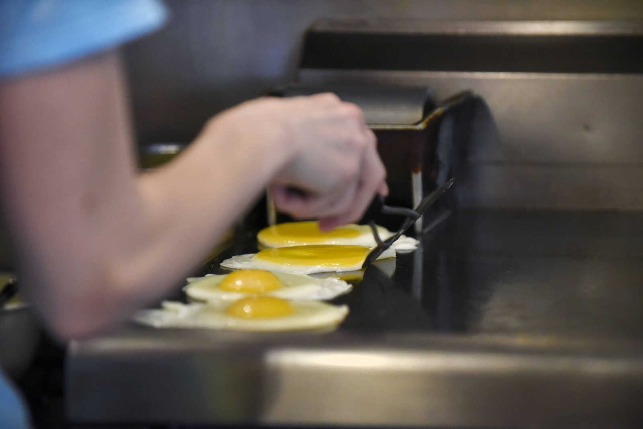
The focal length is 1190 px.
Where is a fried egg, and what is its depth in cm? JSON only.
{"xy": [247, 314], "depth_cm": 68.9}
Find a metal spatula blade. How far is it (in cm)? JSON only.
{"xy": [405, 223], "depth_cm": 84.8}
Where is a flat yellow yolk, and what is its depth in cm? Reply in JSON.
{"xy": [316, 255], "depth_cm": 82.5}
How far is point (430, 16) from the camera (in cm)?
113.1
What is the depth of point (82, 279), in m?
0.516
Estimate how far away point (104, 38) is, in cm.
50.4
